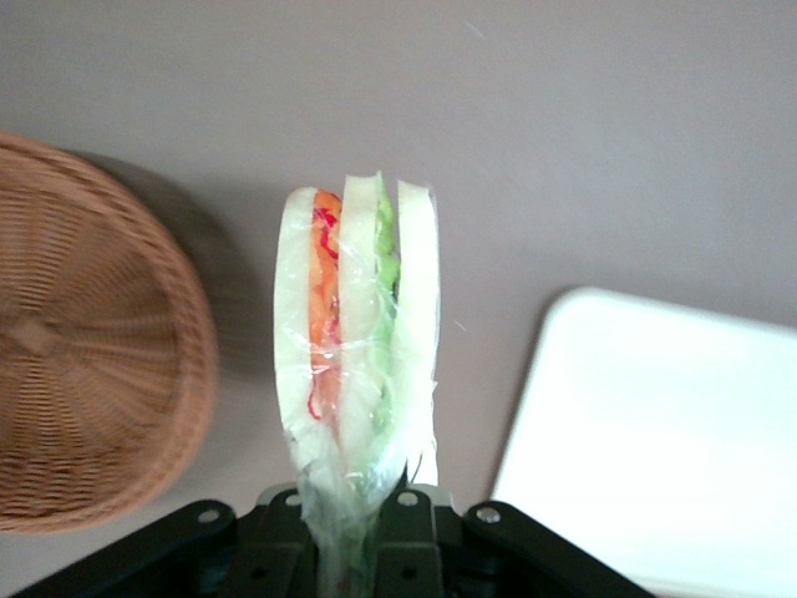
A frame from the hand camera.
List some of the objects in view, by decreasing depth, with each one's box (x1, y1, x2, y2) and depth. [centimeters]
- white tray: [493, 289, 797, 598]; 42.2 cm
- brown wicker basket: [0, 132, 218, 533]; 36.9 cm

